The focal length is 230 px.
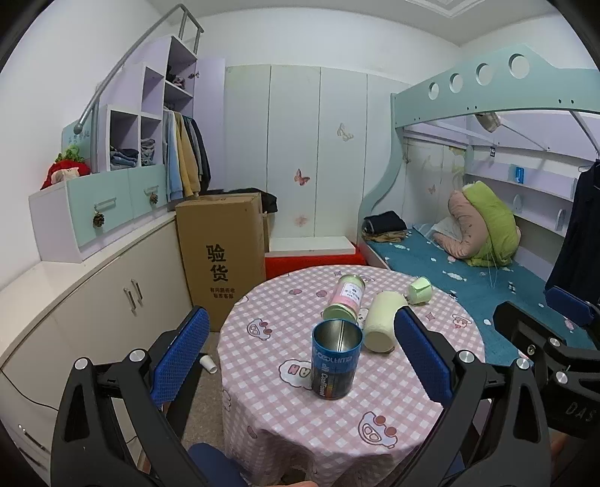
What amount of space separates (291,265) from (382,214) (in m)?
0.85

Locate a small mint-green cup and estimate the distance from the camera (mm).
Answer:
[420,290], 483 mm

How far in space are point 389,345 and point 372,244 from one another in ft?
4.65

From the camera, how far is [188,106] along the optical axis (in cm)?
143.3

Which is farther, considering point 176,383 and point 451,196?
point 451,196

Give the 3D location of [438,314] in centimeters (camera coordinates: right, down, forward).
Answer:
(32.6, 16.5, 45.9)

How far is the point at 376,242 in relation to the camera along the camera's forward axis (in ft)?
5.61

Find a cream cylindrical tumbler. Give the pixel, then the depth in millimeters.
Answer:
(381, 322), 360 millimeters

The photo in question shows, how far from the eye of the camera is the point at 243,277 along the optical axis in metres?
1.27

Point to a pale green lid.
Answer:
(339, 312)

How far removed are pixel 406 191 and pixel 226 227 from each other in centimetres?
156.9

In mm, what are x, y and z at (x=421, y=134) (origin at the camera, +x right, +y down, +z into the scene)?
(1068, -966, 1672)

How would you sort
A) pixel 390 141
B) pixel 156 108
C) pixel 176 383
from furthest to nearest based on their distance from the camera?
1. pixel 390 141
2. pixel 156 108
3. pixel 176 383

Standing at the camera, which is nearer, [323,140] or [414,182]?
[323,140]

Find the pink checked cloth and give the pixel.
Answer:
(394, 420)

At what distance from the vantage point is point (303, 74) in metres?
1.50

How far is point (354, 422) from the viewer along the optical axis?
24.3 centimetres

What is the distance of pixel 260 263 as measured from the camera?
1314 mm

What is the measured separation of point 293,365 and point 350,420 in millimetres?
141

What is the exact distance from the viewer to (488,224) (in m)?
1.21

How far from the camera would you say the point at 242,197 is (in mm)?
1264
